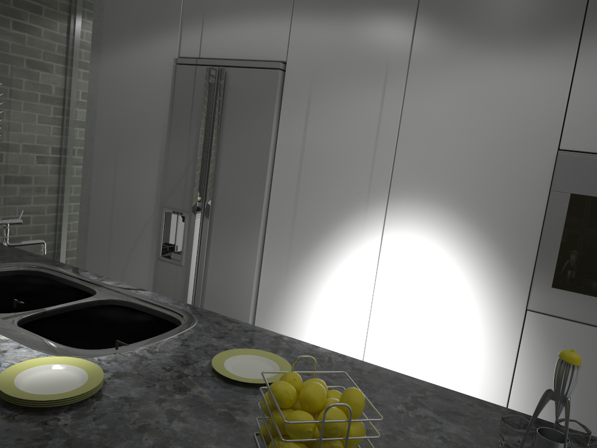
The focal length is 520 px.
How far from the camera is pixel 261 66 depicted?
2.78 m

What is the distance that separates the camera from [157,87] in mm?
3196

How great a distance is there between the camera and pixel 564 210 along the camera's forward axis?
2.16m

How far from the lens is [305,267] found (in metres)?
2.77

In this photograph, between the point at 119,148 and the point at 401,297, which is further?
the point at 119,148

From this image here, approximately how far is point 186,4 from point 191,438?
2.68 meters

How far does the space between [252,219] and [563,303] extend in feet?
5.17

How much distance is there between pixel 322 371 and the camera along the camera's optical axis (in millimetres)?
1105

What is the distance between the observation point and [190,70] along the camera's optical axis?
301 cm

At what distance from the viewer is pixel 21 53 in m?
4.17

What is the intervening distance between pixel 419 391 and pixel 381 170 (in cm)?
135

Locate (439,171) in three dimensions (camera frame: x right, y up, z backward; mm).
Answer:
(657, 242, -2402)

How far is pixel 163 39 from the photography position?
124 inches

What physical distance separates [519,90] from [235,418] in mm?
1832

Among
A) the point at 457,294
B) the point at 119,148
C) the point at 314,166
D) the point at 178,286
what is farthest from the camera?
the point at 119,148

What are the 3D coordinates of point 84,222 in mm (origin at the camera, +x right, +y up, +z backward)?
(-1482, 10, -3587)

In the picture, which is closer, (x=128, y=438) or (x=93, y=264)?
(x=128, y=438)

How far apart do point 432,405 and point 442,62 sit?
5.33 feet

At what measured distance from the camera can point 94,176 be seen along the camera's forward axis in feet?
11.5

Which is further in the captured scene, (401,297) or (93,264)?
(93,264)

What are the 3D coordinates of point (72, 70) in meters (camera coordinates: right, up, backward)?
(-1.97, 1.34, -4.50)

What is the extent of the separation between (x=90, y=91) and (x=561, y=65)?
9.30ft

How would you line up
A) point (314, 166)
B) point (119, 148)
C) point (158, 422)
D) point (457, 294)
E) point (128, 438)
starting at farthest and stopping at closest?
point (119, 148)
point (314, 166)
point (457, 294)
point (158, 422)
point (128, 438)
